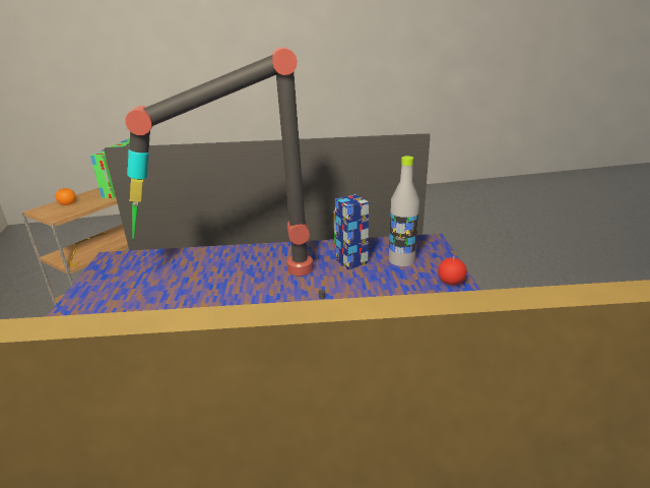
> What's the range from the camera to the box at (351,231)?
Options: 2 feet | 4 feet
4 feet
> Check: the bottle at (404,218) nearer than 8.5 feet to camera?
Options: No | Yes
Yes
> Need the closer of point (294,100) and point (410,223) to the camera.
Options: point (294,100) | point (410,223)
point (294,100)
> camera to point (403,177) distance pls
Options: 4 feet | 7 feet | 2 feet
4 feet
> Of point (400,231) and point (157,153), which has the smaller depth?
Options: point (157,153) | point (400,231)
point (400,231)
